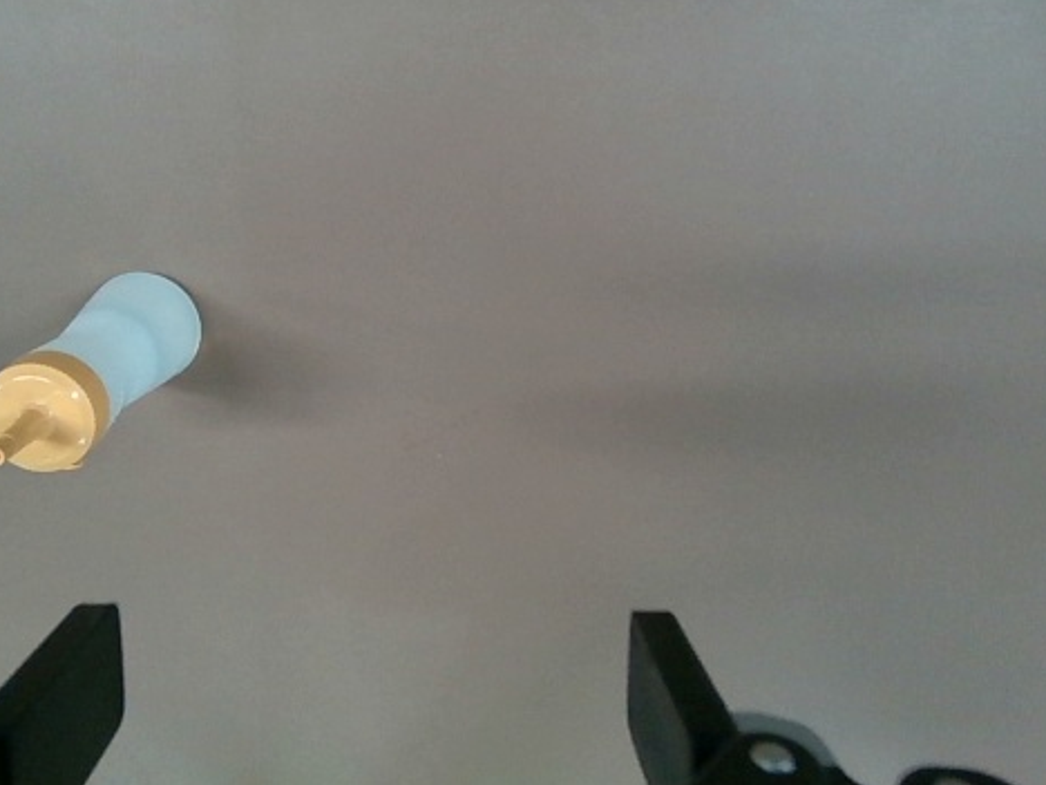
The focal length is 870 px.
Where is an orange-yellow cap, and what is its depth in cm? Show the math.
Location: (48, 405)
Edges: (44, 352), (44, 470)
Size in pixels = 470 − 352 = 118 px
True size ≈ 5.5 cm
Depth = focal length × true size ÷ size in pixels = 870 × 5.5 ÷ 118 = 40.6 cm
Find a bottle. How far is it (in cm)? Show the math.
Location: (132, 338)
Edges: (52, 341), (119, 413)
Size in pixels = √((119 − 52)² + (413 − 341)²) = 98 px
True size ≈ 4.7 cm
Depth = focal length × true size ÷ size in pixels = 870 × 4.7 ÷ 98 = 41.7 cm
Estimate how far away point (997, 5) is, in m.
0.492
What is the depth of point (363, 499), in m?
0.573
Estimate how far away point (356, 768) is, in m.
0.629
